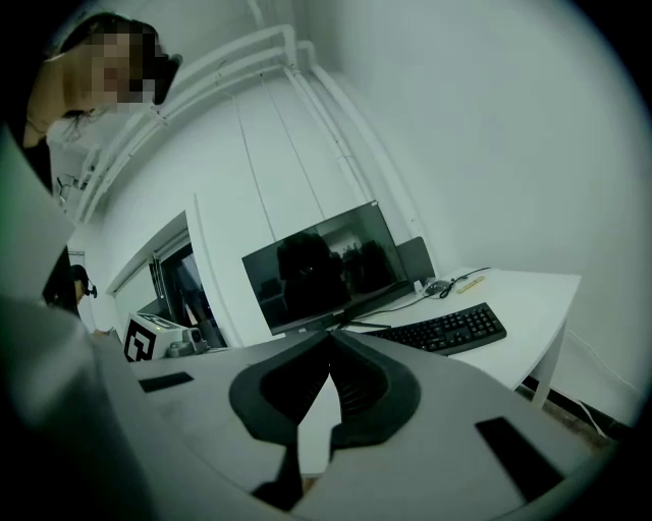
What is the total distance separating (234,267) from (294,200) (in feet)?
1.771

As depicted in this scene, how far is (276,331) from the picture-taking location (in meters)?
0.626

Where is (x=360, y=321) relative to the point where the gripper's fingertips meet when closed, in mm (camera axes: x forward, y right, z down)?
(551, 156, 239)

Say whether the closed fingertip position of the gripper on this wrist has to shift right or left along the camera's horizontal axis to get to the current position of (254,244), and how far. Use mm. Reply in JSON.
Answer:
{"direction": "left", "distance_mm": 423}

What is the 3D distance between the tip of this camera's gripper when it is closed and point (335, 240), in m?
0.513

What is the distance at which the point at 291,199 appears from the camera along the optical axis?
86.0 cm

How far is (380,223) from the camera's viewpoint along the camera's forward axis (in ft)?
1.935

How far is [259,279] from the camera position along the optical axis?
2.064 ft

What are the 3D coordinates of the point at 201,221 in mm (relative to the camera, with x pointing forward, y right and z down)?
(869, -858, -240)

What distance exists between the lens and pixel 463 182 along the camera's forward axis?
55.4 cm

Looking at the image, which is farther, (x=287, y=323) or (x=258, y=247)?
(x=258, y=247)

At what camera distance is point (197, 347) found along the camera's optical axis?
150 millimetres

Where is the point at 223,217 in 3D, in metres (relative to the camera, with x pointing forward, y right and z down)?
(0.867, -0.663, -0.252)

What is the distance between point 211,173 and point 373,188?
111.5 cm

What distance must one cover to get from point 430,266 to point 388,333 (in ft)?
1.462

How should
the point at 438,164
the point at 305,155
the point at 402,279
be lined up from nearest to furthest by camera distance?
the point at 402,279
the point at 438,164
the point at 305,155

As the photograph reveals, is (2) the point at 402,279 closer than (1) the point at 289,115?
Yes

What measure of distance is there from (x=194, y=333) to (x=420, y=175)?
1.148 metres

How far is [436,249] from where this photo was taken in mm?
778

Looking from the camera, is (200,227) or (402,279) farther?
(200,227)

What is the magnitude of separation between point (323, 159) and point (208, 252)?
94.5 cm

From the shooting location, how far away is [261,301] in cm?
62.9

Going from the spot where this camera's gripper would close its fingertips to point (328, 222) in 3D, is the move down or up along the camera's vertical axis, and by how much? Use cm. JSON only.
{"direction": "up", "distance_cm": 19.0}

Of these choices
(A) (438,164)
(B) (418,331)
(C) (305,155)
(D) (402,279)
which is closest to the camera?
(B) (418,331)

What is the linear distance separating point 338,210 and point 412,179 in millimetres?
489

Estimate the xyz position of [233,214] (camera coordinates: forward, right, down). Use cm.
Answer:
(86.6, -58.5, -26.6)

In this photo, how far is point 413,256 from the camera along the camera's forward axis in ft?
2.255
